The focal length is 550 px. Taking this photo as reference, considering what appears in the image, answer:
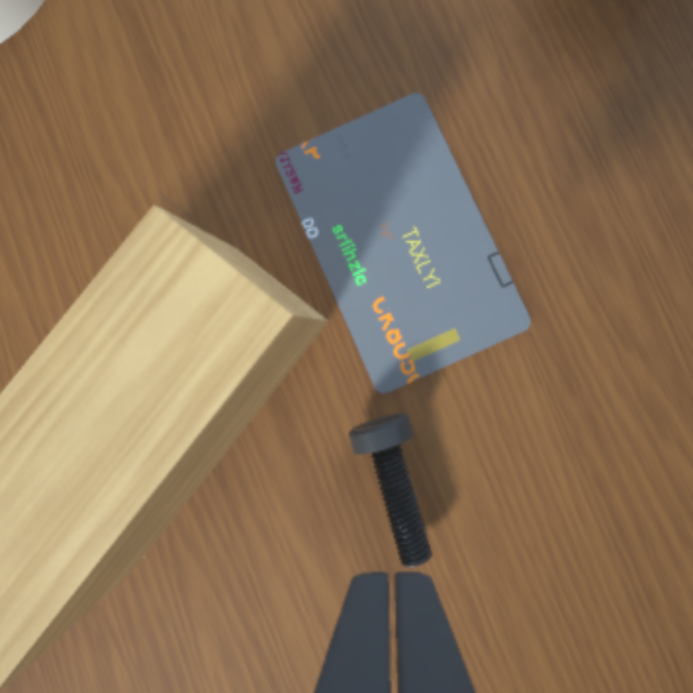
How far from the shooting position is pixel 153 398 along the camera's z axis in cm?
12.0

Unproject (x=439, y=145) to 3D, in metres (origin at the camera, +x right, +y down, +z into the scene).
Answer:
(0.031, -0.066, 0.173)

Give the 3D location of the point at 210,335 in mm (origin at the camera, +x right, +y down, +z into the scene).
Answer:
(-29, -3, 118)

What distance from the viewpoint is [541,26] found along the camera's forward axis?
0.170 metres

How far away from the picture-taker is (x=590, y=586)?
6.85 inches

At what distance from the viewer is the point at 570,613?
175mm

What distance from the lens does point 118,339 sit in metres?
0.120

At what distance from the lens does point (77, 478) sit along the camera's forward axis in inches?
4.79

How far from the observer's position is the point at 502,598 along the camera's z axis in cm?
17.7

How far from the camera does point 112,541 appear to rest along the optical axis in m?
0.121
